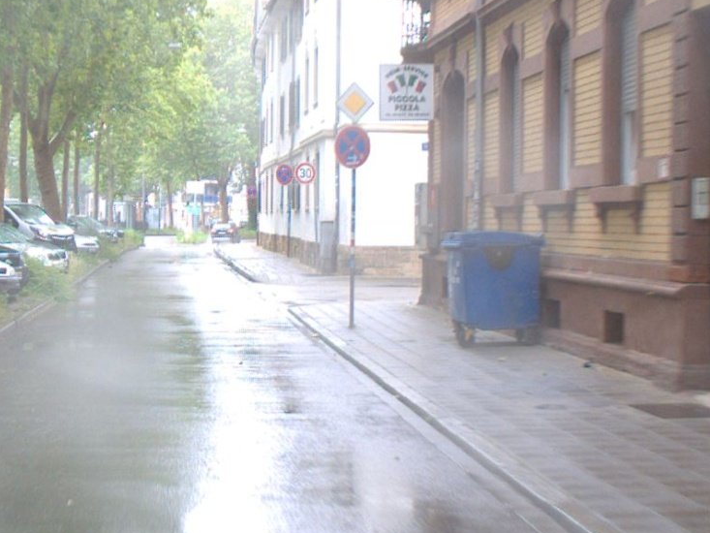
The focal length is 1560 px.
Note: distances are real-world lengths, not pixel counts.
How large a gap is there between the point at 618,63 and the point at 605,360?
2960 mm

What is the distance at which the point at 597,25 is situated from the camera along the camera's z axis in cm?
1720

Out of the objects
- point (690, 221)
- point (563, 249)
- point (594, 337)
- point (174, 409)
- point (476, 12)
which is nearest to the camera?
point (174, 409)

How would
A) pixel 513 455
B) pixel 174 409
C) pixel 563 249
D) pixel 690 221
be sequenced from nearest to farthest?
pixel 513 455 → pixel 174 409 → pixel 690 221 → pixel 563 249

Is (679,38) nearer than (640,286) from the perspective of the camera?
Yes

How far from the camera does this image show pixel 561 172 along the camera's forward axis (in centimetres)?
1912

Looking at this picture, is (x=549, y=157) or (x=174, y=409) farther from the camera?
(x=549, y=157)

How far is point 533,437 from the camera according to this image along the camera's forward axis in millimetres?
11128

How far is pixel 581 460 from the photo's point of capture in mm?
9850

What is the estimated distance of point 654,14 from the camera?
1517 cm

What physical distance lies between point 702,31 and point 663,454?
480 cm

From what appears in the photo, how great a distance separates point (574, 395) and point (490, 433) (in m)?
2.41

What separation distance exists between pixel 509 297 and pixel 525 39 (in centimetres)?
358

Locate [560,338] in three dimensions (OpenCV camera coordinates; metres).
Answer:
(2.33, 0.78, 18.28)

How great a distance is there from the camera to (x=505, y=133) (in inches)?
853

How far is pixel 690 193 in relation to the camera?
1396cm

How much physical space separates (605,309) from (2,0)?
2254cm

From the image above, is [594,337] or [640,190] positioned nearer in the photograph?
[640,190]

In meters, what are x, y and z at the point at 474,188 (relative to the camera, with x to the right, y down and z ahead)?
(1.72, -1.09, 22.99)

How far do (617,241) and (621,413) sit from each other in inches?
167

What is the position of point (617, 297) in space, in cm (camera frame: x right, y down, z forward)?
(265, 29, 1621)

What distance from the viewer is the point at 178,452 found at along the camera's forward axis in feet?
34.1

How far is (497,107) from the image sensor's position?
2220 centimetres
